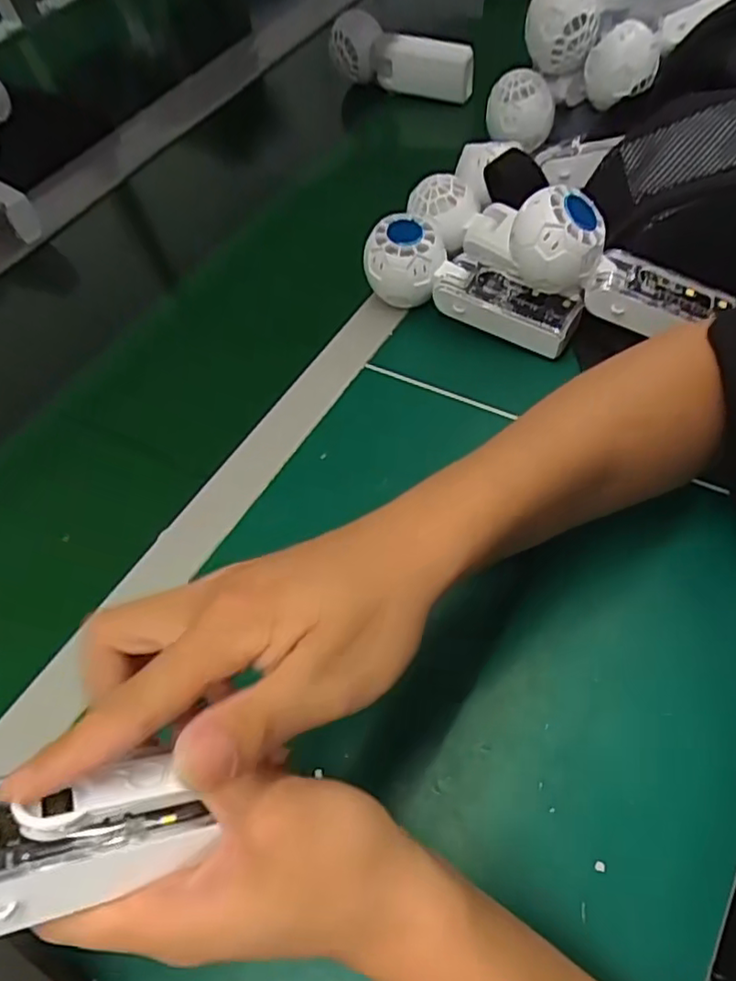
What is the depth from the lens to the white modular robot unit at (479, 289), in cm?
47.2
